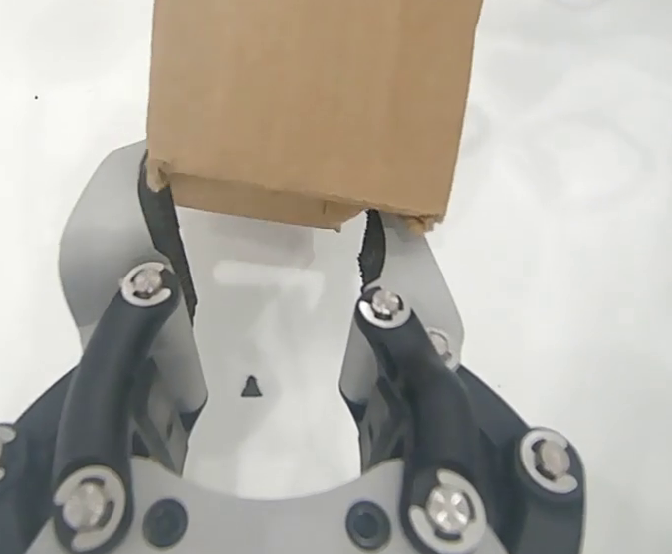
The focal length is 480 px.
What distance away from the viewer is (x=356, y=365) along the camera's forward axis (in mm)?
95

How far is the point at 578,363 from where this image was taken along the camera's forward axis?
0.219 metres

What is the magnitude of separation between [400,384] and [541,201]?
0.588 feet

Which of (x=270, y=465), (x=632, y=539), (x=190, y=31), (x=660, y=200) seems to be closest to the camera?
(x=190, y=31)

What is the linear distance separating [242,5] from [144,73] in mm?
137

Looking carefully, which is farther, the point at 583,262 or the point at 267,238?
the point at 583,262

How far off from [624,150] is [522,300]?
10.6 cm

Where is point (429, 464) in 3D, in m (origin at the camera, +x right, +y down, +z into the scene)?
(0.012, 0.025, 0.070)

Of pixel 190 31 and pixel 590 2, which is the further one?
pixel 590 2

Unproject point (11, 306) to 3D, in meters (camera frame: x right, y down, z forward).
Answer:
(-0.120, 0.013, 0.166)

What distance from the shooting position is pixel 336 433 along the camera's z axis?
0.188 m

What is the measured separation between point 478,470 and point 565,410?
16.1cm

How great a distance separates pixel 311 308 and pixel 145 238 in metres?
0.107

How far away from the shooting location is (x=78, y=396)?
7.0 cm

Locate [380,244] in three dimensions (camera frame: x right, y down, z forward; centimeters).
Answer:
(1.0, -0.7, 10.8)

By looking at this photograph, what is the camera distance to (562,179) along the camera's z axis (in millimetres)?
238

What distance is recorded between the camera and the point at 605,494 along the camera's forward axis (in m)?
0.209

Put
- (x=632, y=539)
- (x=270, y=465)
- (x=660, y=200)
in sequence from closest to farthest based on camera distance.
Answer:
1. (x=270, y=465)
2. (x=632, y=539)
3. (x=660, y=200)

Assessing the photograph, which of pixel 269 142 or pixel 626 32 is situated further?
pixel 626 32

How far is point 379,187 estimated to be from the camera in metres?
0.095

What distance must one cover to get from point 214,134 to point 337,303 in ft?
0.393

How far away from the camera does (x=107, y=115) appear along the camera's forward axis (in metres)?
0.187

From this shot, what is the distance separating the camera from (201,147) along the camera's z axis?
86 millimetres
